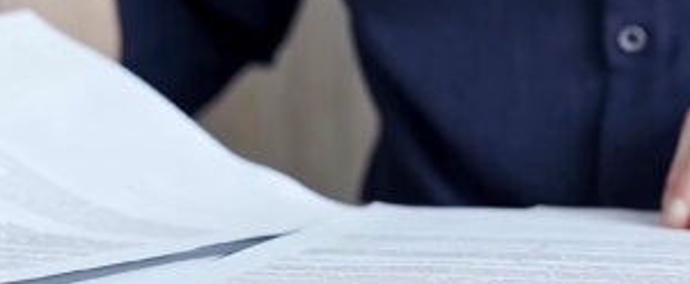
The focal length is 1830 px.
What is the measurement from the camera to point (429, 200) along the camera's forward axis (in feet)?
3.63

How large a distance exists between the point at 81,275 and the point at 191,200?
0.45 feet

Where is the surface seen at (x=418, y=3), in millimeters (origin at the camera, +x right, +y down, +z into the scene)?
(43, -82, 1079)

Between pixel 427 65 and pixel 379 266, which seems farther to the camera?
pixel 427 65

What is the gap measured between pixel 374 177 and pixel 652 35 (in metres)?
0.29

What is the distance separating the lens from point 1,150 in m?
0.76

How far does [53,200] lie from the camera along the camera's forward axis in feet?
2.37

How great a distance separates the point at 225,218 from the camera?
0.72 m

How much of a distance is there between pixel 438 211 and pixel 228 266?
0.57 ft

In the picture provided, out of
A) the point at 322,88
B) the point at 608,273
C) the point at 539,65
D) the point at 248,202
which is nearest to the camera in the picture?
the point at 608,273

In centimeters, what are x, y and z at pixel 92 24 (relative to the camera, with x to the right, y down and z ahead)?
(-16, -7, 114)

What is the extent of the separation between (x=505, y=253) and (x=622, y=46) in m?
0.38

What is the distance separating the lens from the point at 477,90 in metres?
1.06

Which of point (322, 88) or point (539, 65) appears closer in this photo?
point (539, 65)

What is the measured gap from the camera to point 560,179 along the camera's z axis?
1.04m

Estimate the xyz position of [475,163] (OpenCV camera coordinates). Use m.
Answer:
(0.08, 0.01, 1.07)

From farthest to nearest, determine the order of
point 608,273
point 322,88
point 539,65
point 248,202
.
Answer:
point 322,88, point 539,65, point 248,202, point 608,273

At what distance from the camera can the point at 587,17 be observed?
3.32ft

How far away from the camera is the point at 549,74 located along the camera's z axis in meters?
1.03

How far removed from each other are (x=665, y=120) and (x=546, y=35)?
0.09m

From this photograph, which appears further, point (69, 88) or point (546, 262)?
point (69, 88)

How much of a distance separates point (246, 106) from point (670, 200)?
1.12 meters

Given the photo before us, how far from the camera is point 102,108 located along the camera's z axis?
0.82 metres
